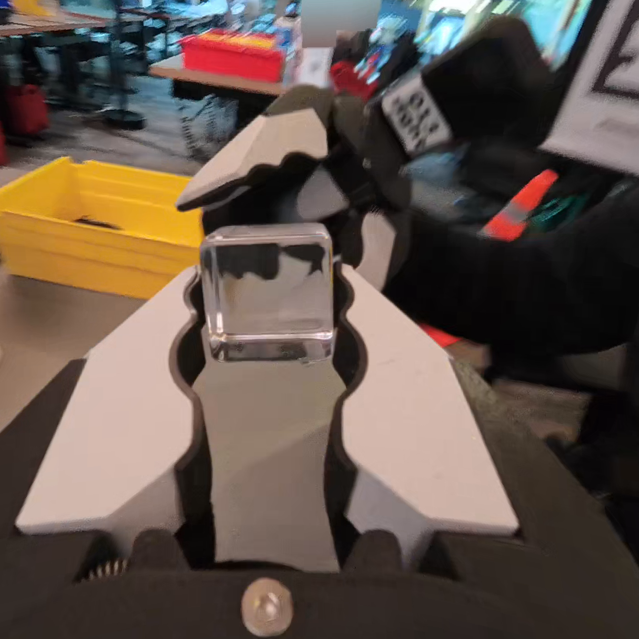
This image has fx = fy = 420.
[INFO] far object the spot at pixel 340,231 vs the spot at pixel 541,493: the spot at pixel 340,231
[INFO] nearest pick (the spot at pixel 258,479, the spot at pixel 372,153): the spot at pixel 372,153
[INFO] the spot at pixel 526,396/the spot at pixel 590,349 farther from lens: the spot at pixel 526,396
